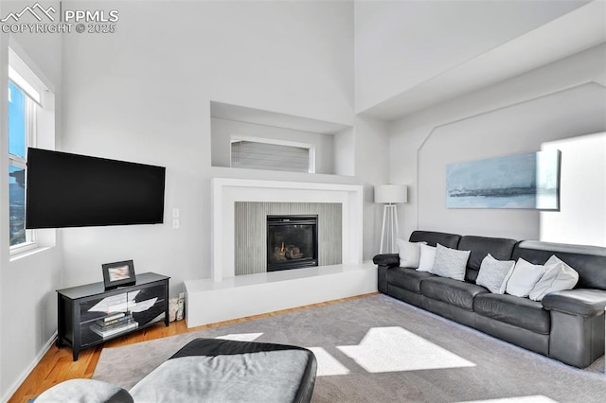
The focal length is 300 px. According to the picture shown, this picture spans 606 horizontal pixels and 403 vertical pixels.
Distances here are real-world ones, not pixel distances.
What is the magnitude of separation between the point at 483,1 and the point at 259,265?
13.0ft

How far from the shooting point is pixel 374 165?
5.05 m

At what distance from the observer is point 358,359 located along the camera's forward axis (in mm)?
2406

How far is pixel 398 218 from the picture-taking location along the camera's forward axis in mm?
5062

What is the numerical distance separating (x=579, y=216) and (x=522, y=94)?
4.84 ft

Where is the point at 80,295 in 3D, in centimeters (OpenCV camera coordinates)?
(-184, 78, 246)

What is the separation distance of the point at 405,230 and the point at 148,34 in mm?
4473

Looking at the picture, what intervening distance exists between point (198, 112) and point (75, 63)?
1.25 metres

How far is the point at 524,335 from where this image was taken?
8.32ft

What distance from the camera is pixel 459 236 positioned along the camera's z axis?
3.84 meters

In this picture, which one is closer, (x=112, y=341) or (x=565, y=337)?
(x=565, y=337)

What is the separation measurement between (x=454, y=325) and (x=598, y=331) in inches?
42.6

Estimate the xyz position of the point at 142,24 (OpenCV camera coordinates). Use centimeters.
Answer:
(-182, -202, 339)

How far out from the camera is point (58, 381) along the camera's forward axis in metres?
2.12

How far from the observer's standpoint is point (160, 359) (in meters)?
2.42

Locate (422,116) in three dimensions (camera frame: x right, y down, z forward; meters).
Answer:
(1.87, -1.32, 4.64)

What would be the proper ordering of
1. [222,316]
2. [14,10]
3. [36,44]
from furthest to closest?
[222,316] → [36,44] → [14,10]

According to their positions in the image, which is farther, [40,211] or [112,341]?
[112,341]

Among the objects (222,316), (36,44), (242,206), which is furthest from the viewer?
(242,206)

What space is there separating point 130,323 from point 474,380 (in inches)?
115

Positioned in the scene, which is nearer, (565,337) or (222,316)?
(565,337)

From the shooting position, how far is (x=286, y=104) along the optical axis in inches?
166

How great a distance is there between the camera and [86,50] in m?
3.12
